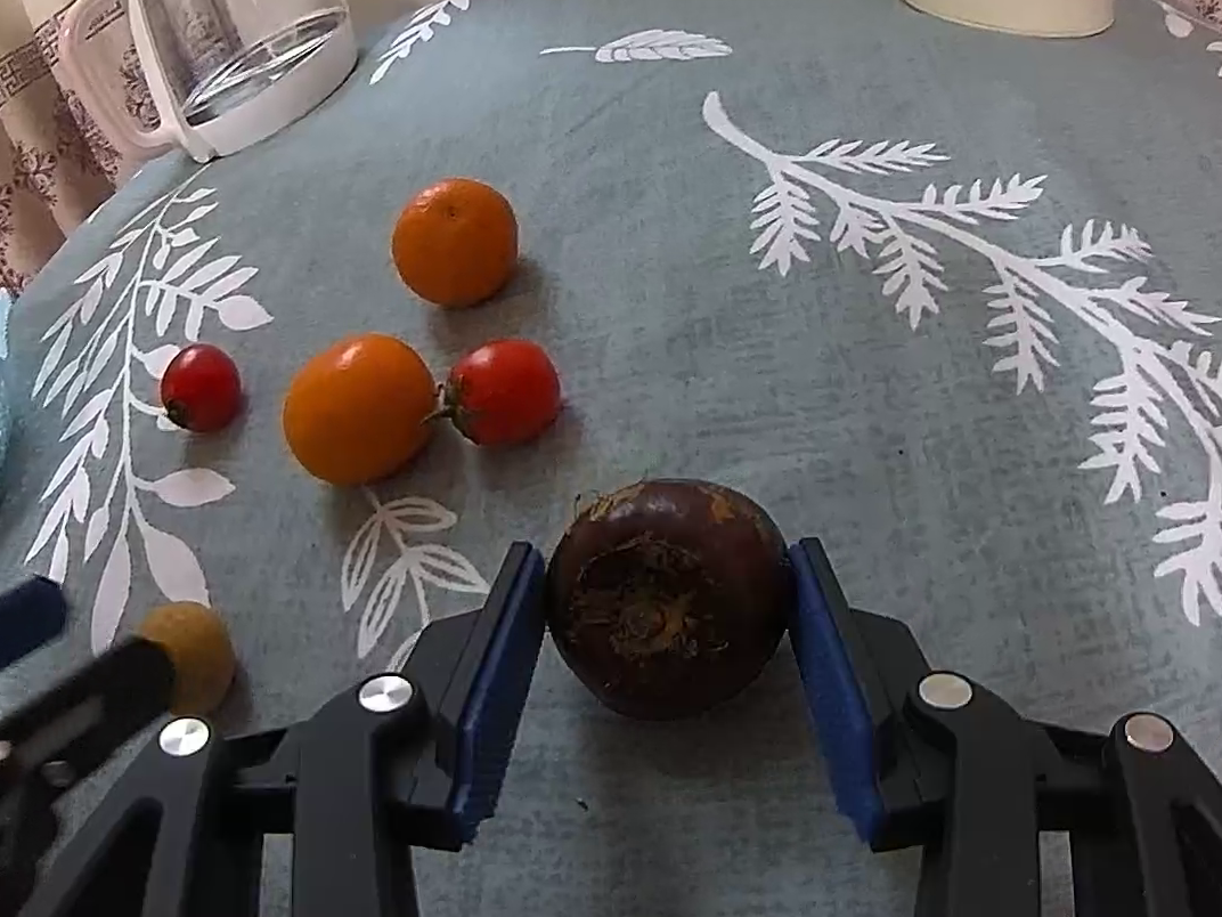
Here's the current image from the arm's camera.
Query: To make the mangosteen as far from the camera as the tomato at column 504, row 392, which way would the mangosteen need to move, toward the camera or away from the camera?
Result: away from the camera
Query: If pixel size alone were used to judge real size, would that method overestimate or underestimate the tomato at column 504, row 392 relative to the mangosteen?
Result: underestimate
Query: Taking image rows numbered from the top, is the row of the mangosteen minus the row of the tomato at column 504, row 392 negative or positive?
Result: positive
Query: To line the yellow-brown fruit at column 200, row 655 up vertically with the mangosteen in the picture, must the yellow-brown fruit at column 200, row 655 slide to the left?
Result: no
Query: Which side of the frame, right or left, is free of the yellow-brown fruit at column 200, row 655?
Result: right
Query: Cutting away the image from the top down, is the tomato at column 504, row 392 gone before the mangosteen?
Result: yes
